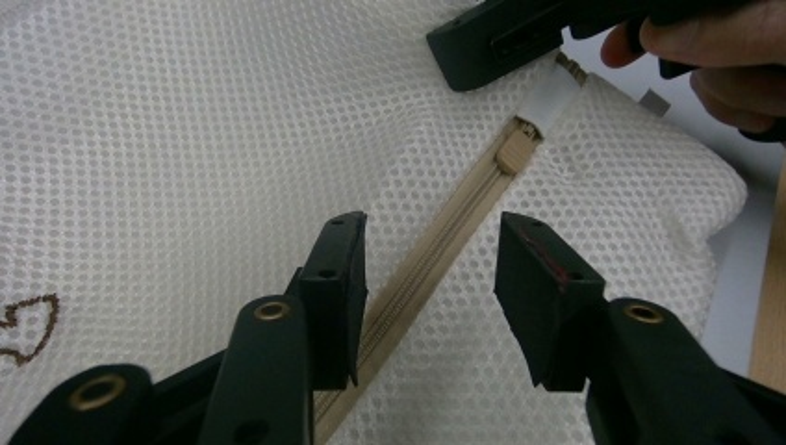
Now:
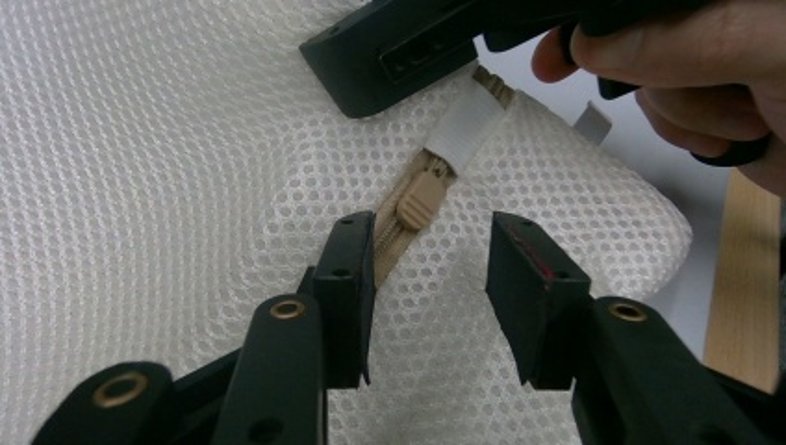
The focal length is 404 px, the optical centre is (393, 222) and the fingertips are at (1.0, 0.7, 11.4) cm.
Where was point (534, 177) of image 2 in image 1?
[609, 136]
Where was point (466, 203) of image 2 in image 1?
[552, 157]
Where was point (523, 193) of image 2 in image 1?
[601, 148]
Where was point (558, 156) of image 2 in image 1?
[629, 122]
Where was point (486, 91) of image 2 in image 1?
[566, 71]
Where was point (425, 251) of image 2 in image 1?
[514, 199]
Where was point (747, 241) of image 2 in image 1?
out of view
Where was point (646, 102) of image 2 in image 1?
[699, 86]
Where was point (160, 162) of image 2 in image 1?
[301, 122]
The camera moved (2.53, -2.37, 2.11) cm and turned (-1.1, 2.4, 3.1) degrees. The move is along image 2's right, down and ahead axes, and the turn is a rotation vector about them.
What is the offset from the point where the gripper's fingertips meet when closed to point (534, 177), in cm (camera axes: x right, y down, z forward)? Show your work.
Match in image 1: (609, 136)
Lens distortion: small
With the camera's turn undone = (609, 136) rotated by (1.1, -2.4, -3.1) degrees = (584, 119)
Disparity in y = 119 - 177 = -58 px
Pixels from centre = 119 - 222 = -103 px
Depth = (focal length * move down - pixels from centre * move ahead) / disparity = (404 * (-2.37) - (-103) * 2.11) / (-58) = (-957.48 - (-217.33)) / (-58) = -740.15 / (-58) = 12.8 cm
Right of the camera = (x - centre x) * depth / focal length = (534 - 393) * 12.8 / 404 = 4.5 cm
Down from the camera = (y - centre y) * depth / focal length = (177 - 222) * 12.8 / 404 = -1.4 cm
From the fingertips = (right, down, depth) - fingertips = (4.5, -1.4, 12.8) - (1.0, 0.7, 11.4) = (3.5, -2.1, 1.4) cm
Is that point where the fingertips would close? no
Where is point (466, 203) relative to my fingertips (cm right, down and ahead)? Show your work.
Match in image 1: (552, 157)
Lens distortion: small
With the camera's turn undone = (552, 157) rotated by (1.1, -2.4, -3.1) degrees = (529, 142)
Disparity in x = 529 - 466 = 63 px
Pixels from centre = 529 - 393 = 136 px
Depth = (focal length * move right - pixels from centre * move ahead) / disparity = (404 * 2.53 - 136 * 2.11) / 63 = (1022.12 - 286.96) / 63 = 735.16 / 63 = 11.7 cm
Right of the camera = (x - centre x) * depth / focal length = (466 - 393) * 11.7 / 404 = 2.1 cm
Down from the camera = (y - centre y) * depth / focal length = (203 - 222) * 11.7 / 404 = -0.6 cm
From the fingertips = (right, down, depth) - fingertips = (2.1, -0.6, 11.7) - (1.0, 0.7, 11.4) = (1.1, -1.3, 0.3) cm
Is that point where the fingertips would close? maybe
